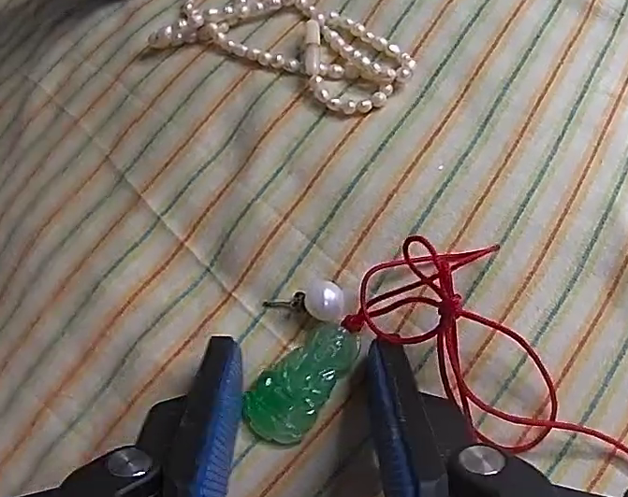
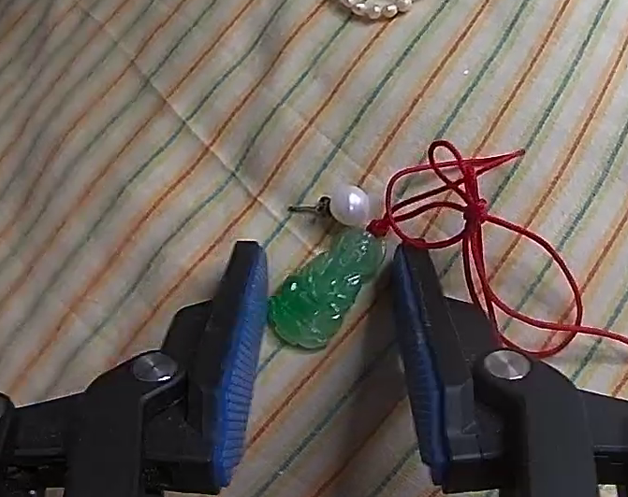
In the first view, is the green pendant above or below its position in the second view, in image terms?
below
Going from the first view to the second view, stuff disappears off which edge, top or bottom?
top
